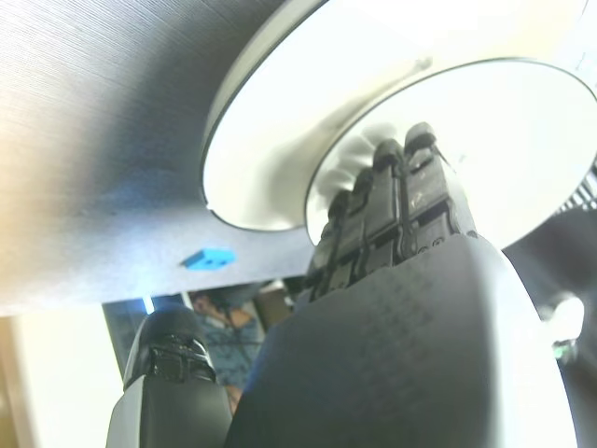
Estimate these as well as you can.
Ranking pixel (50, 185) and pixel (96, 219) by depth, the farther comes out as pixel (96, 219).
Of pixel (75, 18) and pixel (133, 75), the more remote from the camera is pixel (133, 75).
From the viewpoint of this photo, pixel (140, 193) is 15.5 cm away.
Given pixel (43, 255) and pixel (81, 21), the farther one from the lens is pixel (43, 255).
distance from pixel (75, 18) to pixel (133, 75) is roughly 2.2 cm
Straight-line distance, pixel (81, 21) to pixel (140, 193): 8.9 cm.
